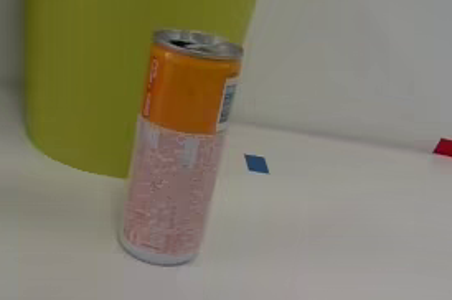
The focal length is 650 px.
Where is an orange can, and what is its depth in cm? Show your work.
Pixel: (178, 147)
Edges: (157, 265), (200, 33)
Apparent size = sqrt((200 - 157)^2 + (265 - 33)^2) = 236 px
True size: about 14.0 cm
Depth = focal length * true size / apparent size = 650 * 14.0 / 236 = 38.6 cm
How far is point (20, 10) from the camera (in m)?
0.605
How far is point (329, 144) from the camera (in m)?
0.663
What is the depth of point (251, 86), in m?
0.653
